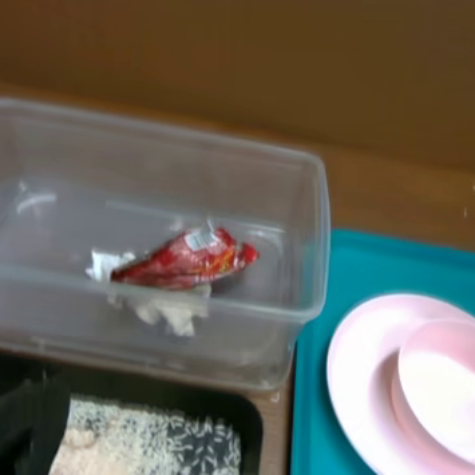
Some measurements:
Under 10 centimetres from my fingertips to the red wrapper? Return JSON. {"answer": false}
